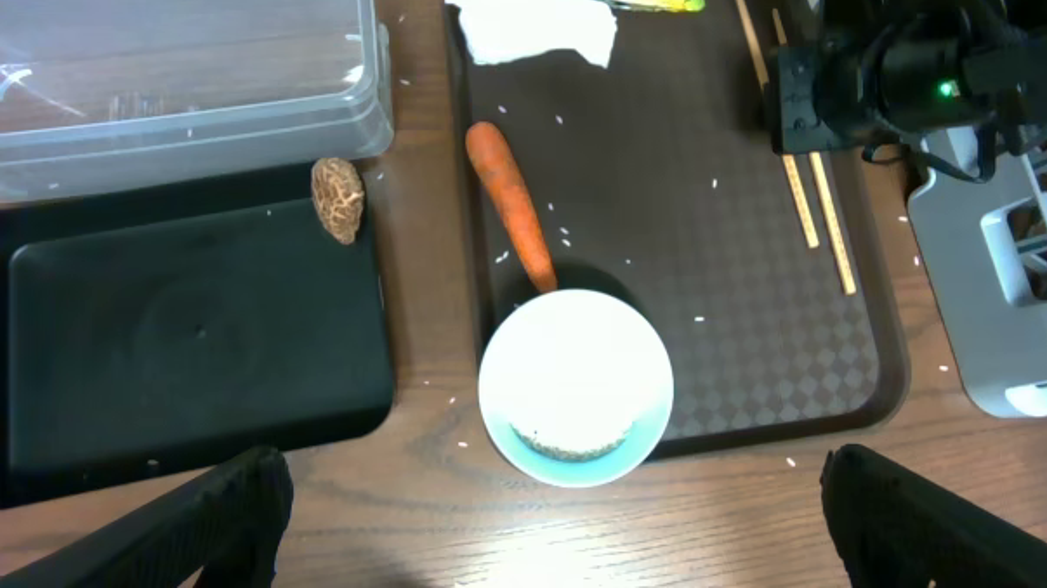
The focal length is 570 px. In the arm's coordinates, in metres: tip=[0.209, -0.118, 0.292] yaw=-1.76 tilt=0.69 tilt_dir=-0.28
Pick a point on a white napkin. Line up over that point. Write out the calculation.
White napkin: pixel (523, 21)
Where the gripper would land: (525, 425)
Gap right in the picture ≈ -0.009 m
Gap up in the picture ≈ 0.301 m
Picture right, in the arm's axes = (cos(yaw), sin(yaw)) = (cos(-1.76), sin(-1.76)) = (-0.188, -0.982)
Picture up, in the arm's axes = (-sin(yaw), cos(yaw)) = (0.982, -0.188)
Move = gap right * picture right + gap up * picture up = -0.009 * (-0.188, -0.982) + 0.301 * (0.982, -0.188) = (0.297, -0.048) m
New position = tip + move = (0.209, -0.118) + (0.297, -0.048) = (0.506, -0.166) m
Length of the move = sqrt(0.297^2 + (-0.048)^2) = 0.301 m
Lined up before the move (within 0.02 m)? 0.301 >= 0.02, so no
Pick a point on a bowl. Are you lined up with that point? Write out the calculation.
Bowl: pixel (577, 337)
Where the gripper would land: (525, 425)
Gap right in the picture ≈ 0.033 m
Gap up in the picture ≈ 0.057 m
Picture right, in the arm's axes = (cos(yaw), sin(yaw)) = (cos(-1.76), sin(-1.76)) = (-0.188, -0.982)
Picture up, in the arm's axes = (-sin(yaw), cos(yaw)) = (0.982, -0.188)
Move = gap right * picture right + gap up * picture up = 0.033 * (-0.188, -0.982) + 0.057 * (0.982, -0.188) = (0.050, -0.043) m
New position = tip + move = (0.209, -0.118) + (0.050, -0.043) = (0.259, -0.161) m
Length of the move = sqrt(0.050^2 + (-0.043)^2) = 0.066 m
Lined up (within 0.02 m)? 0.066 >= 0.02, so no
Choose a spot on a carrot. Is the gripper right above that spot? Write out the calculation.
Carrot: pixel (488, 148)
Where the gripper would land: (525, 425)
Gap right in the picture ≈ -0.030 m
Gap up in the picture ≈ 0.190 m
Picture right, in the arm's axes = (cos(yaw), sin(yaw)) = (cos(-1.76), sin(-1.76)) = (-0.188, -0.982)
Picture up, in the arm's axes = (-sin(yaw), cos(yaw)) = (0.982, -0.188)
Move = gap right * picture right + gap up * picture up = -0.030 * (-0.188, -0.982) + 0.190 * (0.982, -0.188) = (0.192, -0.006) m
New position = tip + move = (0.209, -0.118) + (0.192, -0.006) = (0.401, -0.124) m
Length of the move = sqrt(0.192^2 + (-0.006)^2) = 0.192 m
Lined up (within 0.02 m)? 0.192 >= 0.02, so no
